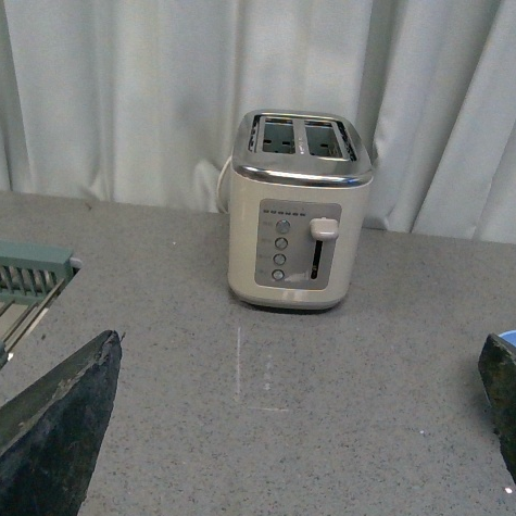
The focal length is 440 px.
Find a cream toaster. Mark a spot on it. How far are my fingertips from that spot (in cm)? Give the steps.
Where the fingertips would meet: at (299, 345), depth ~ 10.2 cm
Cream toaster: at (301, 168), depth ~ 43.7 cm
Forward = object depth - fingertip depth = 43.7 - 10.2 = 33.5 cm
Right of the fingertips ~ 3.6 cm
Down from the fingertips ~ -11.7 cm
Total distance = sqrt(forward**2 + right**2 + down**2) = sqrt(33.5**2 + 3.6**2 + (-11.7)**2) = 35.7 cm
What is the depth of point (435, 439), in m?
0.393
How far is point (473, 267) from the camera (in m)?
0.646
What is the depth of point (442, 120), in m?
0.625
